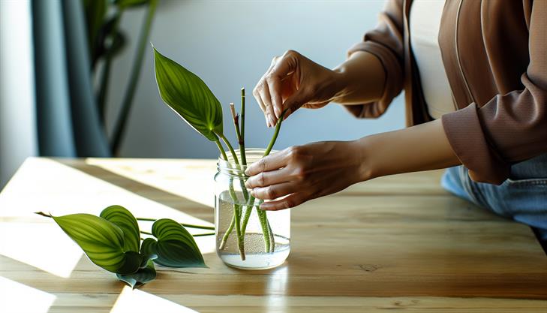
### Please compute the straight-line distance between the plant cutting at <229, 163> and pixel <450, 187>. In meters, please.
0.54

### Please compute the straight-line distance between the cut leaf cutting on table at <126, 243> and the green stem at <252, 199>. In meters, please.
0.18

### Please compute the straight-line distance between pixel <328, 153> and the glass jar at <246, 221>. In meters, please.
0.15

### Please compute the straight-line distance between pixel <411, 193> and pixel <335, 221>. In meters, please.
0.20

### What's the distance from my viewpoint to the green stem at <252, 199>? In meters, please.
1.52

